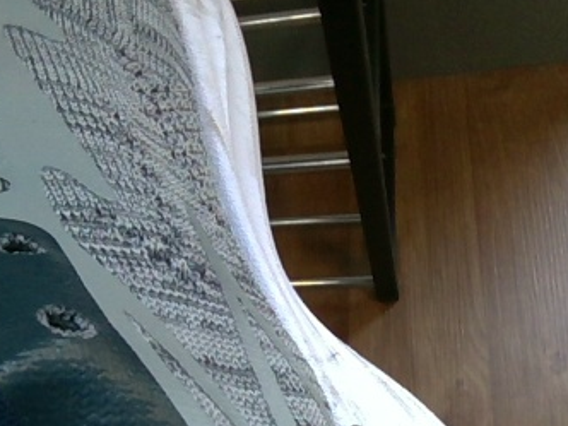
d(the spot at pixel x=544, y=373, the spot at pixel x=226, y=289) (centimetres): 54
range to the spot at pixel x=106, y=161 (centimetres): 9
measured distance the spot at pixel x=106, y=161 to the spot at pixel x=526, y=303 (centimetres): 56
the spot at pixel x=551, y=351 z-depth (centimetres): 57
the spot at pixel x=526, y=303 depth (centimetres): 59
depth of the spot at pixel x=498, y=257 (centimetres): 62
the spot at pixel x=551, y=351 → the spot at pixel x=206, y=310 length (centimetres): 55
